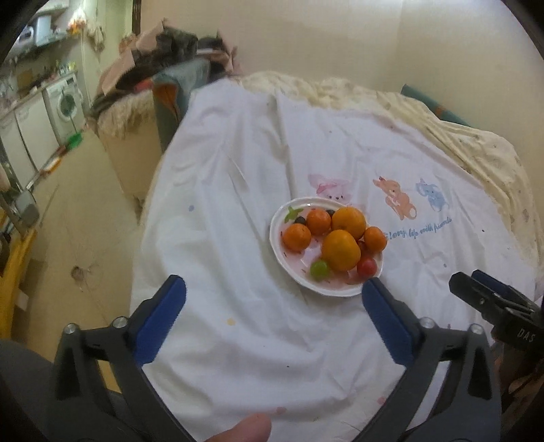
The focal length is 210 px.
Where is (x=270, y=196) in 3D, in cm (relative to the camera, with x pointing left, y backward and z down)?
(0.5, -38.8, -4.2)

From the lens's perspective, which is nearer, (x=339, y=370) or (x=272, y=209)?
(x=339, y=370)

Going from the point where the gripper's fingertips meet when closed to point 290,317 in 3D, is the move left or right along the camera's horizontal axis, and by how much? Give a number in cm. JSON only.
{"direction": "right", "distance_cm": 2.2}

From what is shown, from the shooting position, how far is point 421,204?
17.24 inches

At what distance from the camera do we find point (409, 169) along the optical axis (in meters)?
0.54

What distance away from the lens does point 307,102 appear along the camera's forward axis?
0.82 m

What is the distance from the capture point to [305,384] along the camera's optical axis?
0.18m

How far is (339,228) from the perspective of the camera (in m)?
0.33

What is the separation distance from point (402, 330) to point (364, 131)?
0.76m

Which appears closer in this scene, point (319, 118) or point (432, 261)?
point (432, 261)

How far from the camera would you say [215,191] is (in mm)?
357

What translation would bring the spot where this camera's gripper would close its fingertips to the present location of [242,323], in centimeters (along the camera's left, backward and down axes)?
(3.7, -9.8, 9.1)

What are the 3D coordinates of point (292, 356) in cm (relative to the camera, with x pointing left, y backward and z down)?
(-2.3, -21.0, 16.4)

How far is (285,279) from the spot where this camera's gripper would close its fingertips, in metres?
0.16

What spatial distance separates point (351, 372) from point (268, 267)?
0.19 m

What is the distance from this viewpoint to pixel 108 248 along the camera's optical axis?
767 millimetres

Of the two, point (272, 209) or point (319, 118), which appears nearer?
point (272, 209)

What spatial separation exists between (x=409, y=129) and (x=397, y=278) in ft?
2.77

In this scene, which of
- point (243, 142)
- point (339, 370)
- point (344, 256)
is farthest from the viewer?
point (243, 142)

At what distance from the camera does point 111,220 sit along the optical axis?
0.87 m

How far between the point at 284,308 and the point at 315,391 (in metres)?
0.12

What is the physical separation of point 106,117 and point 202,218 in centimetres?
63.2

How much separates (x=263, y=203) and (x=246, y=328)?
21.5cm

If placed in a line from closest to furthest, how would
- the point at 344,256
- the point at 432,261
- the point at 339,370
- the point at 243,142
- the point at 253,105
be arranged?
the point at 339,370 → the point at 344,256 → the point at 432,261 → the point at 243,142 → the point at 253,105

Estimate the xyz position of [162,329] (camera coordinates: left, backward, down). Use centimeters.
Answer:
(5.0, -7.5, 5.0)

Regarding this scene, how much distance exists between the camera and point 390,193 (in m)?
0.45

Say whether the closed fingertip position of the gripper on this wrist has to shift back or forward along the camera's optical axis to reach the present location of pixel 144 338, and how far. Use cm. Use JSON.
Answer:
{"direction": "back", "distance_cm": 7.0}
